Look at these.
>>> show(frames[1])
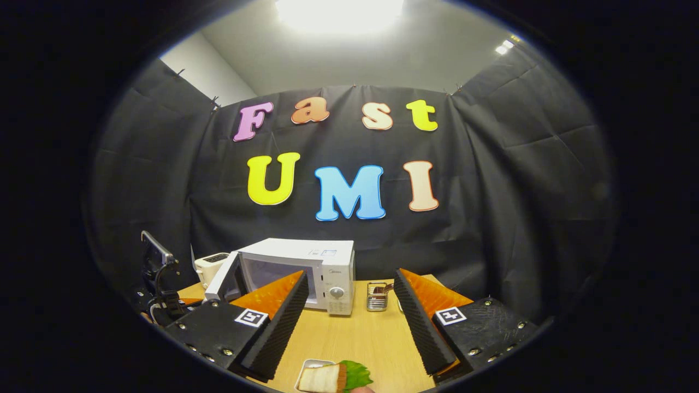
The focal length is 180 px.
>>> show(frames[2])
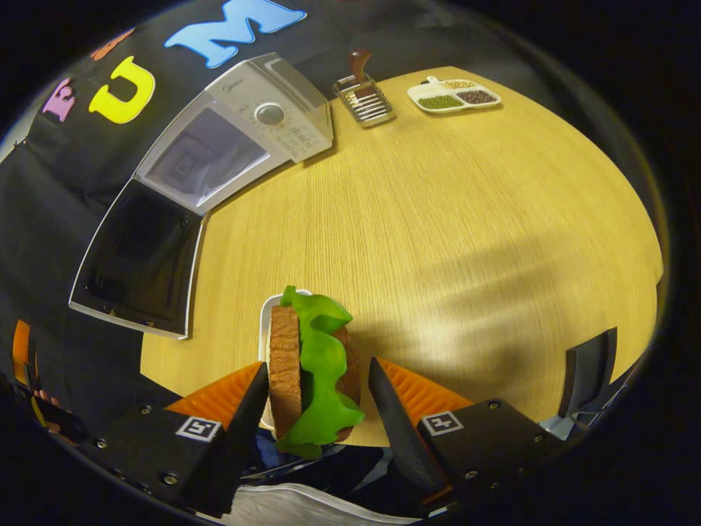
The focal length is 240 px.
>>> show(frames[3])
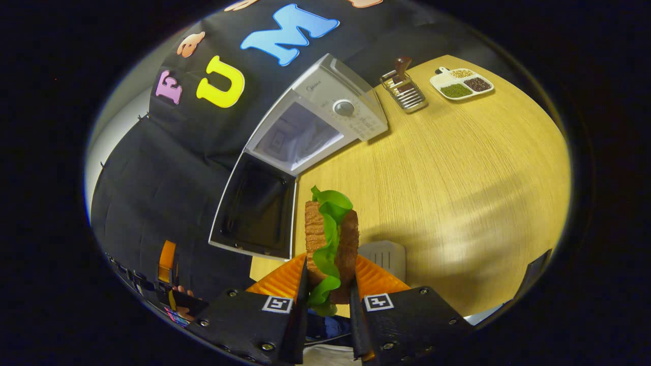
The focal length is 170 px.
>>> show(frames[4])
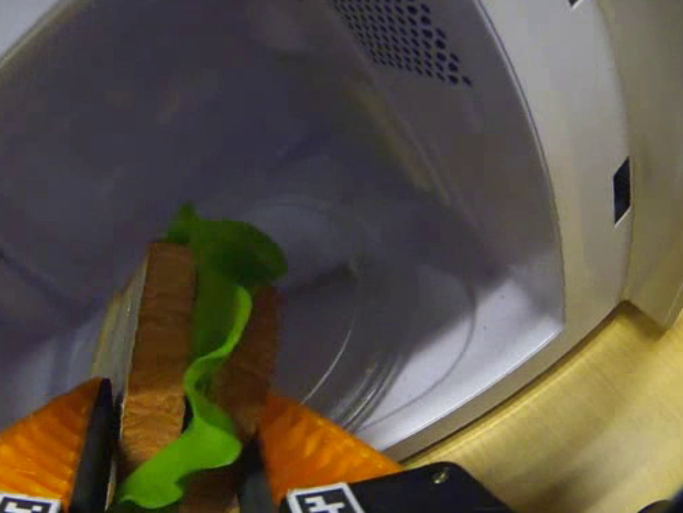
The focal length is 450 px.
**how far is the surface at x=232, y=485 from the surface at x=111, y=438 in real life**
3.7cm

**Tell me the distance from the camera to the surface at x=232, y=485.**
10.5cm

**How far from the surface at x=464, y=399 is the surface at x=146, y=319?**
12.1cm

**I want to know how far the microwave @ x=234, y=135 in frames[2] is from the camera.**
32.0cm

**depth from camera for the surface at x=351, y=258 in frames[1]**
56.7cm

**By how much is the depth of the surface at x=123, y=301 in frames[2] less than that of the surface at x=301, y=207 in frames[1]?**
63.8cm

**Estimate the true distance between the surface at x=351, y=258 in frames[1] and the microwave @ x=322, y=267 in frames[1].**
13.5cm

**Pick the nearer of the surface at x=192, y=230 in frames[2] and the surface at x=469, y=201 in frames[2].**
the surface at x=469, y=201 in frames[2]

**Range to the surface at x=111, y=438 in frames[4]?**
9.6cm

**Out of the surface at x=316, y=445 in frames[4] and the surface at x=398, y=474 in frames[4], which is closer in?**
the surface at x=398, y=474 in frames[4]

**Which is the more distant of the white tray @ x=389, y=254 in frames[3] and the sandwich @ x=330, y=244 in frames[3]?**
the white tray

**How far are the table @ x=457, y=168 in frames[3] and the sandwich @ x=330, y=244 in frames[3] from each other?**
24.7cm

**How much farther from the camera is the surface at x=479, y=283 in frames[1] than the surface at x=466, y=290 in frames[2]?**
49.9cm

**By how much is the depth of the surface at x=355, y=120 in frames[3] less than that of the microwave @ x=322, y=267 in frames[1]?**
13.2cm

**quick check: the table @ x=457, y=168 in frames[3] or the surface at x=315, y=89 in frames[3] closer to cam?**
the table @ x=457, y=168 in frames[3]

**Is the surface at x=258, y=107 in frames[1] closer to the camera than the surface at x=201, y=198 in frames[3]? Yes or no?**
yes

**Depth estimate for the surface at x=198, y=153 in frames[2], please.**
33.3cm

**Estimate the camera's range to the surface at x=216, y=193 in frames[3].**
121.3cm

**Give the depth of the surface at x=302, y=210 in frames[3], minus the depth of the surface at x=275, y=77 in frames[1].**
-117.6cm

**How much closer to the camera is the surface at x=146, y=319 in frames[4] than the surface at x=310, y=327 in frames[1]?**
27.5cm

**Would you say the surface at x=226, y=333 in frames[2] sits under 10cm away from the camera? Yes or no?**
no

